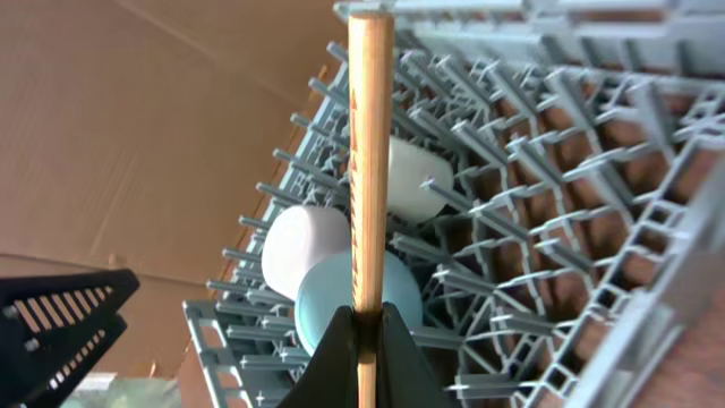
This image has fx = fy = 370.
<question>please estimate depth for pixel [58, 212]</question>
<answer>approx. 0.534 m</answer>
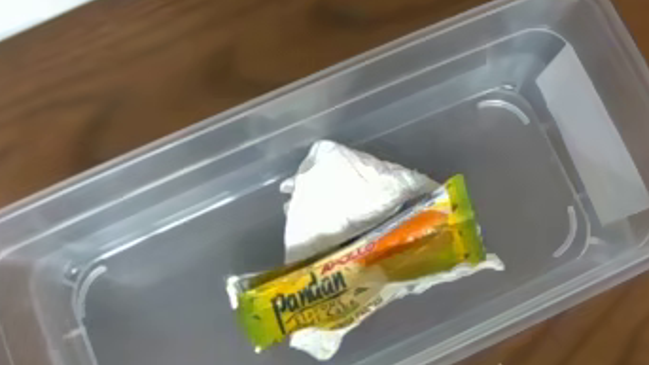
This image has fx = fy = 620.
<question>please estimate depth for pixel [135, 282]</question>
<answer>approx. 0.355 m</answer>
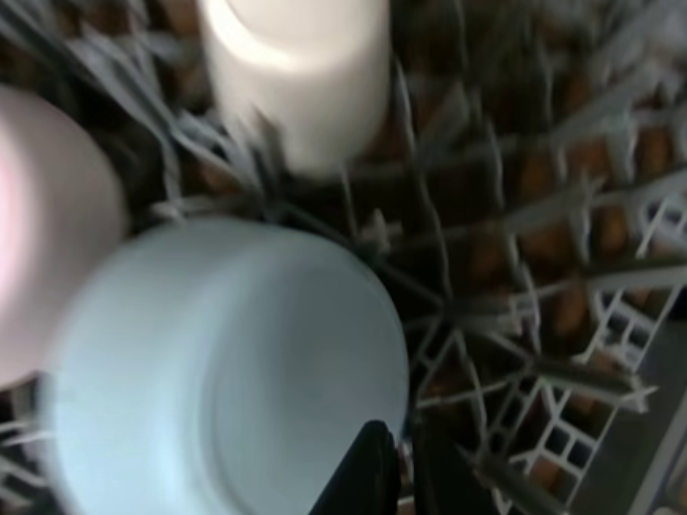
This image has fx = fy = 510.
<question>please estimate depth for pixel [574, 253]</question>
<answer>approx. 0.255 m</answer>
